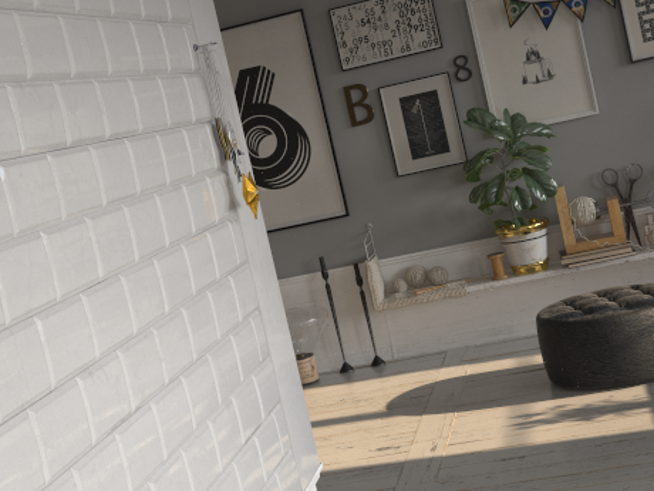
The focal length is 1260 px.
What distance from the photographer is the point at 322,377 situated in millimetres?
7401

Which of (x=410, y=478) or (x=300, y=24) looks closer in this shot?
(x=410, y=478)

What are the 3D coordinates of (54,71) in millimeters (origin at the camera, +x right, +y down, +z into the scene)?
(-471, -300, 2150)

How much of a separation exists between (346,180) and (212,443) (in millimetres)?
4887

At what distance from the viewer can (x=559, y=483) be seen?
15.3 ft

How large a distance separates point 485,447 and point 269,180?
265cm

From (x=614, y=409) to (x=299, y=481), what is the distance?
2.64m

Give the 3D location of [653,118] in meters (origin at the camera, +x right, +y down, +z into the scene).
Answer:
(1.80, -0.70, 7.03)

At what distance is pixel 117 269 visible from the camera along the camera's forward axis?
2.26 metres

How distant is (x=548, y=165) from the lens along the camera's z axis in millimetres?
6783

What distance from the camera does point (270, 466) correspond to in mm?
2951

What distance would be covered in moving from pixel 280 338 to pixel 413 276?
4.03 m

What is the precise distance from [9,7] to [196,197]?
85cm

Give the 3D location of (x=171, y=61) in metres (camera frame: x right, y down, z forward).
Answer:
(-0.35, -0.41, 2.81)

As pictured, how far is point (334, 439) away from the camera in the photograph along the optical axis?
5978 mm

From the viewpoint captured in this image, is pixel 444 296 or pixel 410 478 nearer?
pixel 410 478

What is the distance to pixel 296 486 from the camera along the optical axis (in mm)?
3129

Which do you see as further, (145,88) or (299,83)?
(299,83)

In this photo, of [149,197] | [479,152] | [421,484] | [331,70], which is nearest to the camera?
[149,197]

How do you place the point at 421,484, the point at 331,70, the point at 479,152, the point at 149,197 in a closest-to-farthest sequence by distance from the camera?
the point at 149,197
the point at 421,484
the point at 479,152
the point at 331,70

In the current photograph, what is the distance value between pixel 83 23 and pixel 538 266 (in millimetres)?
4949

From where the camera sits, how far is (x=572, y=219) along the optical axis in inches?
274

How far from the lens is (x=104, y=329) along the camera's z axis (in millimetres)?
2142
